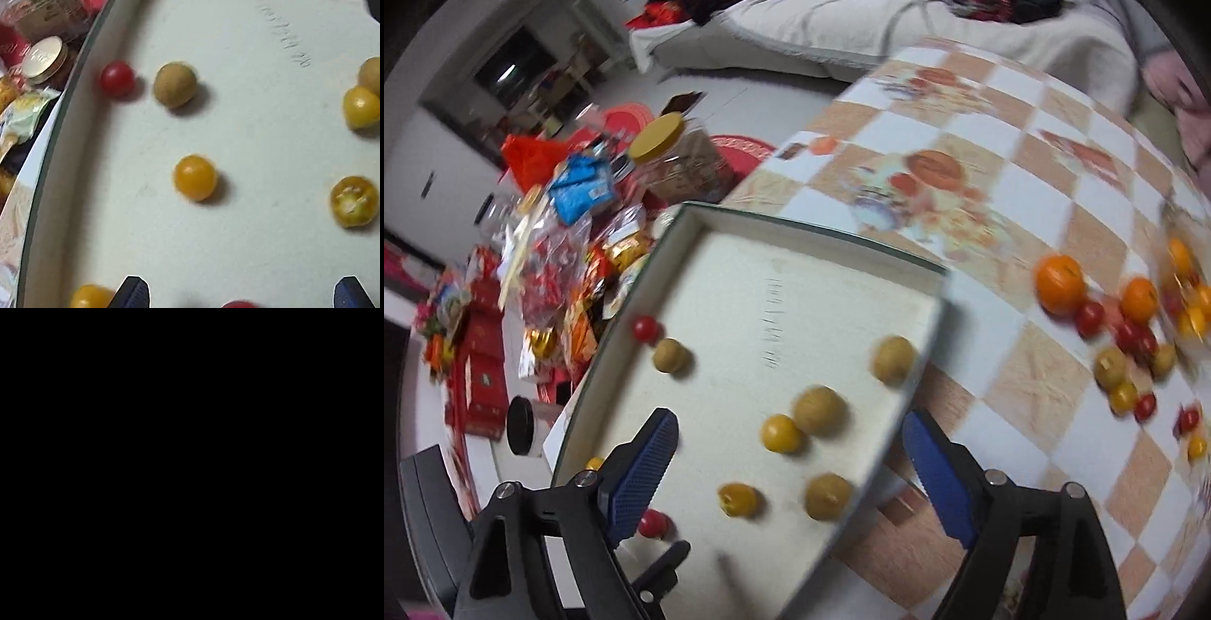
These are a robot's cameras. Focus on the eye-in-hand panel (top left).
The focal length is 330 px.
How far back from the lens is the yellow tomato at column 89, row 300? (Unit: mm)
133 mm
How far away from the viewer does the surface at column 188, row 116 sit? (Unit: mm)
180 mm
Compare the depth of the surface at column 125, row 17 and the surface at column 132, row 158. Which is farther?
the surface at column 125, row 17
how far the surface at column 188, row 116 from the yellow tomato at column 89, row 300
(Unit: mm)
108 mm
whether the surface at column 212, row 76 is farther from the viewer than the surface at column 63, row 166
yes
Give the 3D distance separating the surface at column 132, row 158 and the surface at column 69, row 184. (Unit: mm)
37 mm
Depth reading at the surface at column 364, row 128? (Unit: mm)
158 mm
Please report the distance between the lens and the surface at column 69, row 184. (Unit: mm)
166 mm
